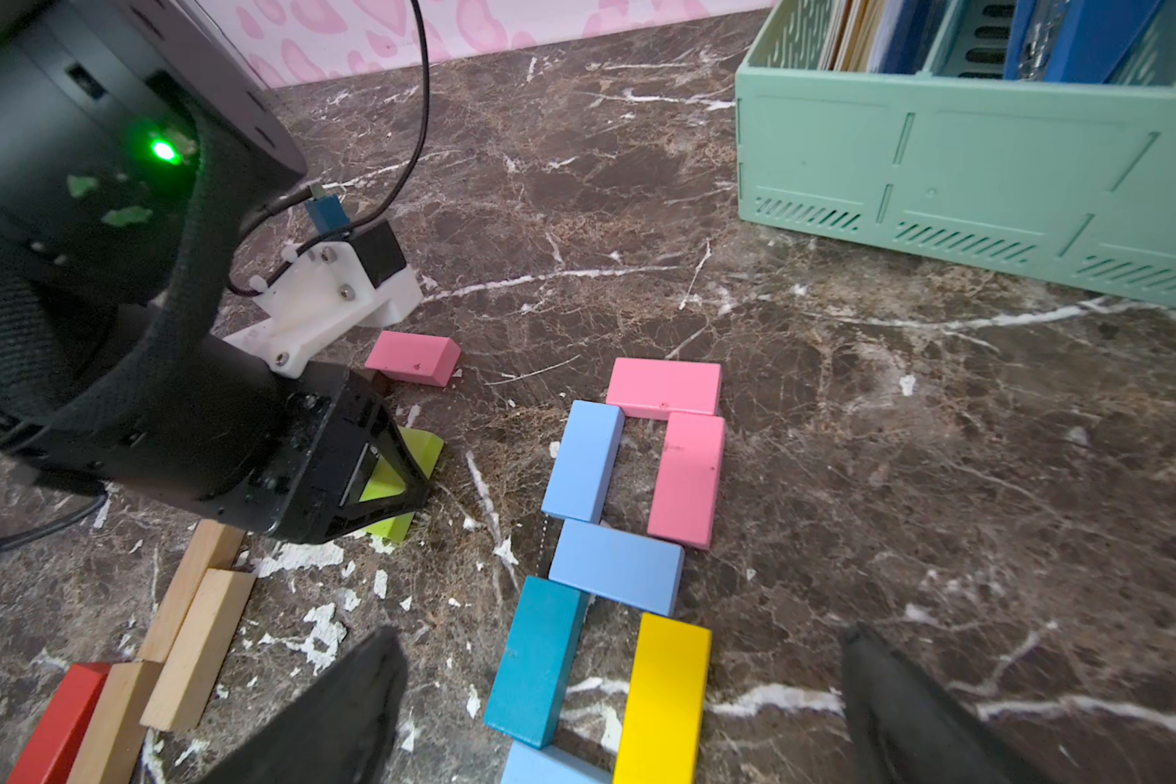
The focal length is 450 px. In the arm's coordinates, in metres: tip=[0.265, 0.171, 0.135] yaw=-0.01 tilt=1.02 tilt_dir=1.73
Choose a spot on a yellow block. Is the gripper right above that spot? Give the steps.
Yellow block: pixel (662, 703)
Spot straight below the gripper: (688, 666)
Gap right in the image ≈ -0.012 m
Gap up in the image ≈ -0.012 m
Image right, in the arm's axes = (cos(yaw), sin(yaw)) = (cos(-0.01), sin(-0.01)) = (1.000, -0.010)
Image up, in the arm's axes = (-sin(yaw), cos(yaw)) = (0.010, 1.000)
Move = gap right × image right + gap up × image up = -0.012 × (1.000, -0.010) + (-0.012) × (0.010, 1.000) = (-0.012, -0.012) m
Target = tip + move = (0.265, 0.171) + (-0.012, -0.012) = (0.253, 0.159) m
Distance to move = √((-0.012)² + (-0.012)²) = 0.017 m
Lined up (within 0.02 m)? 0.017 < 0.02, so yes
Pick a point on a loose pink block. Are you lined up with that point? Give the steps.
Loose pink block: pixel (414, 355)
Spot straight below the gripper: (688, 666)
Gap right in the image ≈ -0.172 m
Gap up in the image ≈ 0.171 m
Image right, in the arm's axes = (cos(yaw), sin(yaw)) = (cos(-0.01), sin(-0.01)) = (1.000, -0.010)
Image up, in the arm's axes = (-sin(yaw), cos(yaw)) = (0.010, 1.000)
Move = gap right × image right + gap up × image up = -0.172 × (1.000, -0.010) + 0.171 × (0.010, 1.000) = (-0.170, 0.173) m
Target = tip + move = (0.265, 0.171) + (-0.170, 0.173) = (0.095, 0.344) m
Distance to move = √((-0.170)² + 0.173²) = 0.243 m
Lined up (within 0.02 m)? 0.243 ≥ 0.02, so no
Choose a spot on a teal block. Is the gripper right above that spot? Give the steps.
Teal block: pixel (536, 660)
Spot straight below the gripper: (688, 666)
Gap right in the image ≈ -0.069 m
Gap up in the image ≈ 0.002 m
Image right, in the arm's axes = (cos(yaw), sin(yaw)) = (cos(-0.01), sin(-0.01)) = (1.000, -0.010)
Image up, in the arm's axes = (-sin(yaw), cos(yaw)) = (0.010, 1.000)
Move = gap right × image right + gap up × image up = -0.069 × (1.000, -0.010) + 0.002 × (0.010, 1.000) = (-0.069, 0.003) m
Target = tip + move = (0.265, 0.171) + (-0.069, 0.003) = (0.196, 0.174) m
Distance to move = √((-0.069)² + 0.003²) = 0.069 m
Lined up (within 0.02 m)? 0.069 ≥ 0.02, so no
